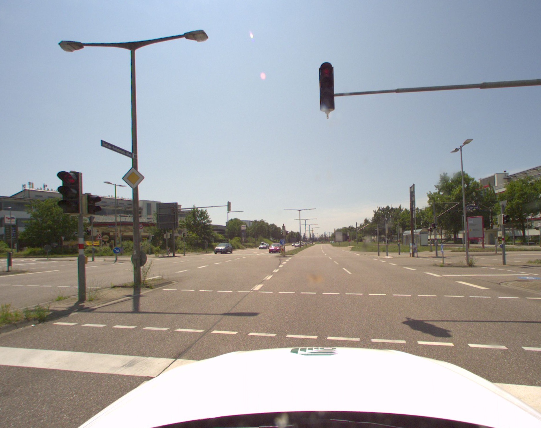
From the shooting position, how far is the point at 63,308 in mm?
7516

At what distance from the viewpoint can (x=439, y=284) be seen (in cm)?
876

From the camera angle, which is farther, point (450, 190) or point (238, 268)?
point (450, 190)

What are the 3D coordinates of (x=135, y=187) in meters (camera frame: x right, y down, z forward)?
(-4.81, -0.90, 11.14)

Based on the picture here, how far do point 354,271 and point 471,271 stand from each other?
5.50 m

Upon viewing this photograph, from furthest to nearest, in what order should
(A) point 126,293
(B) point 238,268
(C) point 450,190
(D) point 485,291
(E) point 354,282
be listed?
(C) point 450,190, (B) point 238,268, (E) point 354,282, (A) point 126,293, (D) point 485,291

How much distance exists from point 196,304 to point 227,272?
25.2ft

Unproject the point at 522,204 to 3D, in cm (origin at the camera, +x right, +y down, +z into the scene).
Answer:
(3906, -166, 3858)

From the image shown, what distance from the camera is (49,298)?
29.2ft

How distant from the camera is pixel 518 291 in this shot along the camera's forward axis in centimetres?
714

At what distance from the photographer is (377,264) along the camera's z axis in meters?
17.7

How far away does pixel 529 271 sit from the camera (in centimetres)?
1108

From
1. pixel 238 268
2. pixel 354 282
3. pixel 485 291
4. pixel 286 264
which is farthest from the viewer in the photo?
pixel 286 264

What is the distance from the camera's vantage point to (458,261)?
1748cm

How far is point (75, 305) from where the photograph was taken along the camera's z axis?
7.81 meters

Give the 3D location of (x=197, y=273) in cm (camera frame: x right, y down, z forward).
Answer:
(-367, 308, 1485)

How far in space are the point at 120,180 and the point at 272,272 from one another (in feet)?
25.5

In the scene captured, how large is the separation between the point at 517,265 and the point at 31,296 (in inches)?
859

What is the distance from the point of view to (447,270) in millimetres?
12940

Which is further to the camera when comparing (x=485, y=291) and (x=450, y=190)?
(x=450, y=190)

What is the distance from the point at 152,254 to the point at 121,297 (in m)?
43.6

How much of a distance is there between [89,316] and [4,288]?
767 cm
